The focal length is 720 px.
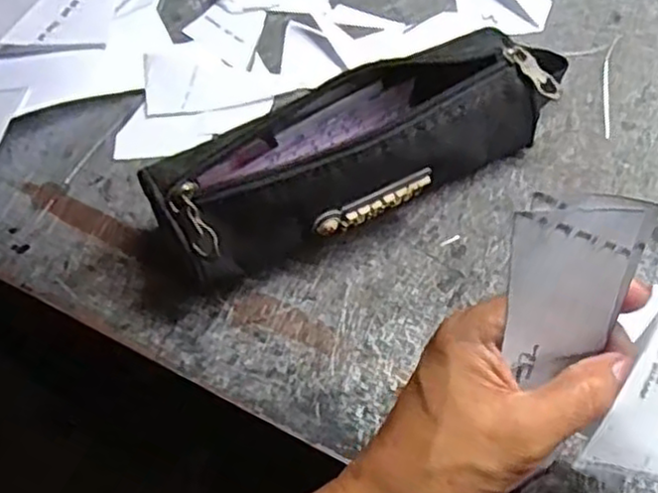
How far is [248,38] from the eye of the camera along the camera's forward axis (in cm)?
49.6

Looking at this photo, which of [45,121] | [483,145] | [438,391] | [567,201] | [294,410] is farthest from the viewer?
[45,121]

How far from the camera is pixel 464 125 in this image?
0.385 m

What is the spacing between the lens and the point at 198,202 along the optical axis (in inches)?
13.78

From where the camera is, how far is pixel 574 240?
25.3 cm

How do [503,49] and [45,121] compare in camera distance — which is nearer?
[503,49]

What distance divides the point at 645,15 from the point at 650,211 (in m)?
0.291

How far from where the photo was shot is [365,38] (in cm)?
48.6

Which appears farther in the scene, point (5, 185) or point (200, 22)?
point (200, 22)

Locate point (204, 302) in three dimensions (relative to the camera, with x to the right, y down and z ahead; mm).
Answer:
(-66, 30, 394)

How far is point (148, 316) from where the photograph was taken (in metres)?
0.394

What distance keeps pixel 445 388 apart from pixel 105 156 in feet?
0.912

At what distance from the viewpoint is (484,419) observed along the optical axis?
261 mm

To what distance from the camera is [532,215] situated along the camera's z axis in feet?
0.785

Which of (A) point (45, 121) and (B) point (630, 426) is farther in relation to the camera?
(A) point (45, 121)

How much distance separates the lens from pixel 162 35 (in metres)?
0.495

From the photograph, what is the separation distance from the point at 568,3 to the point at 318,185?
0.843 ft

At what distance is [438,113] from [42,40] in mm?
266

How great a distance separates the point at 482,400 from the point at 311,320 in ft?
0.464

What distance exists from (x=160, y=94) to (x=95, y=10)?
0.268ft

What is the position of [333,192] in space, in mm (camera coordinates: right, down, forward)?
(3, -27, 370)

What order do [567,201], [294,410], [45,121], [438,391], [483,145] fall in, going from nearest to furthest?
1. [567,201]
2. [438,391]
3. [294,410]
4. [483,145]
5. [45,121]

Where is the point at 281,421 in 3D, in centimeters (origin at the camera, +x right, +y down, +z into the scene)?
(-2.3, 8.7, 35.9)
